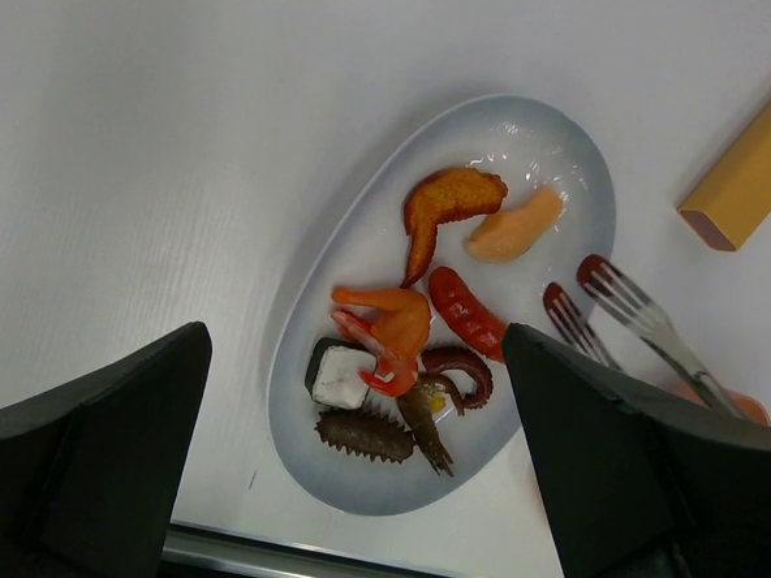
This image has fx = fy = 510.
### Is the yellow-orange bar seen at (x=739, y=193) closer to the image's left edge than to its right edge?
No

### If this picture were projected onto a translucent screen, which side would the yellow-orange bar seen at (x=739, y=193) be on for someone watching from behind it: left or right?
Left

### Where, right or left, would the white oval plate seen at (x=518, y=138) be in a left-right mirrored copy of the picture?
Left

